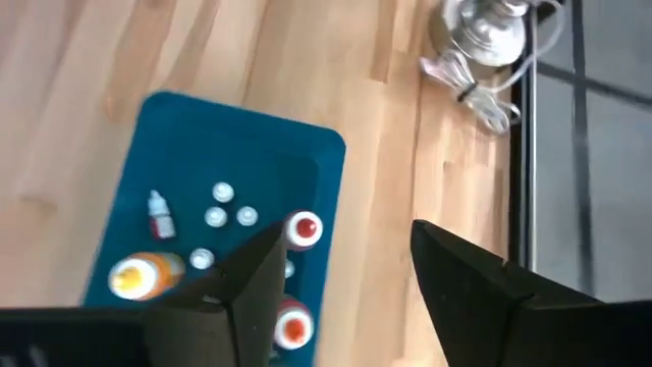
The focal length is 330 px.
Question: gripper has to go right for the yellow bottle at (146,273)?
Answer: Nope.

Question: gripper has to go right for the blue tray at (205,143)?
Answer: Nope.

Question: gripper has to go right for the red-capped food coloring bottle at (164,232)?
Answer: Nope.

Question: Tell me the along-axis distance from the gripper's tips to the red-capped food coloring bottle at (164,232). A rough figure will do.
Answer: 0.18m.

Question: Per the end effector's camera, does it need to go up or down to point at the yellow bottle at (146,273)?
Answer: Down.

Question: What distance is the yellow bottle at (146,273) from the camera at? A rough figure will do.
Answer: 0.23m.

